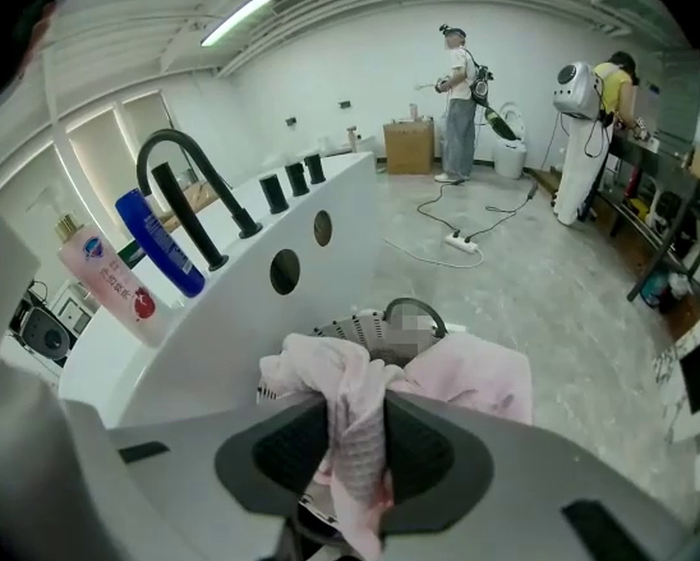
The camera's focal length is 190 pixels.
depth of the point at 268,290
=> About 40.5 centimeters
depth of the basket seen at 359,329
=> About 40.9 centimeters
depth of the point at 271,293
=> About 41.4 centimeters
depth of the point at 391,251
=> About 123.9 centimeters
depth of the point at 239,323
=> About 33.9 centimeters
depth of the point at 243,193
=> About 90.5 centimeters
